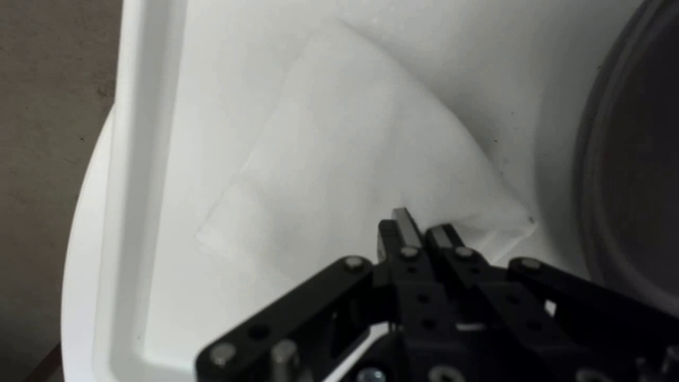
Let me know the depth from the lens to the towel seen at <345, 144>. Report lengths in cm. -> 22.2
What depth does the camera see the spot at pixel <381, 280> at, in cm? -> 12.3
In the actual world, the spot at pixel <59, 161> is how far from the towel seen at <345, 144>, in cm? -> 103.2
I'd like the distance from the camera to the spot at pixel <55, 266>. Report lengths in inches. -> 41.5
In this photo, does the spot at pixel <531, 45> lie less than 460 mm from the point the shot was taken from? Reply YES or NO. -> YES.
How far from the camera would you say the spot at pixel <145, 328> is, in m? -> 0.290
